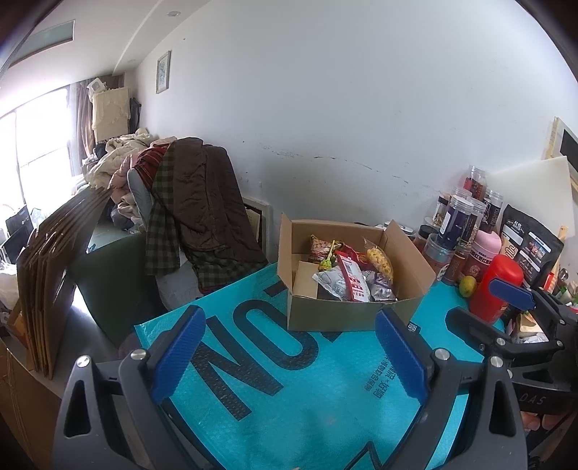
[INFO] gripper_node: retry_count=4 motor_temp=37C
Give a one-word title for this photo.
Workspace
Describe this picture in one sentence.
A cardboard box of packaged items sits on a teal surface with large dark letters, with black gripper fingers in front, jars to the right and a jacket draped behind.
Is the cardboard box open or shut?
The cardboard box is open.
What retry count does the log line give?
4 retries
The teal mat at (289, 379) from the point at (368, 184), distance?
Approximately 642 millimetres.
Could you work out the distance between the point at (141, 136) and the point at (128, 173)?
It's about 1595 millimetres.
